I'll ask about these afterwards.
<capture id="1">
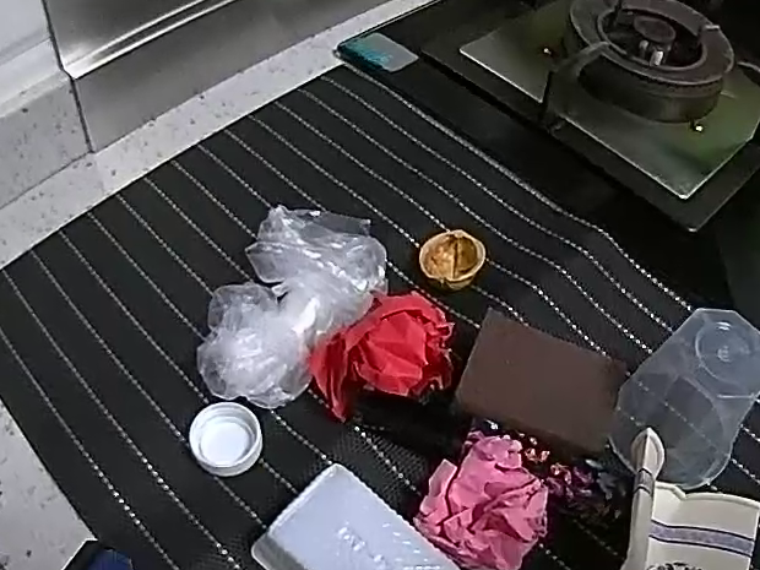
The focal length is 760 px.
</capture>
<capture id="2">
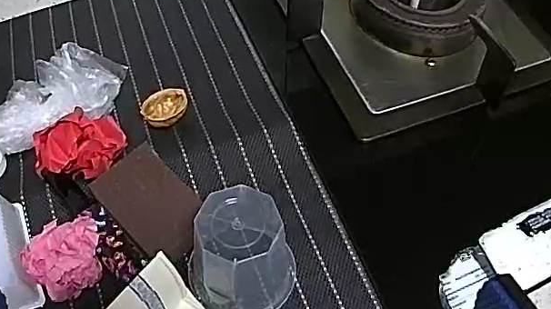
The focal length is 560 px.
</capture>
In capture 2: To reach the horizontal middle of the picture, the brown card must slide right.
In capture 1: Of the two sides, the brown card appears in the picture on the right.
